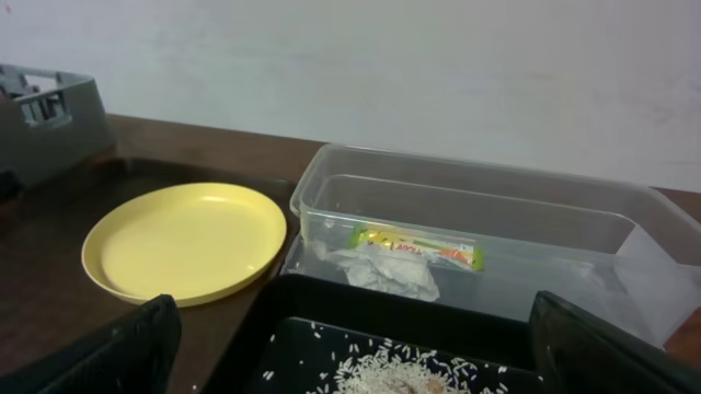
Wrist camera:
By my estimate, the point at column 266, row 265 is 0.330 m from the camera.
By my estimate, the point at column 200, row 18 is 0.555 m from the camera.
By my estimate, the point at column 277, row 265 is 0.346 m from the camera.
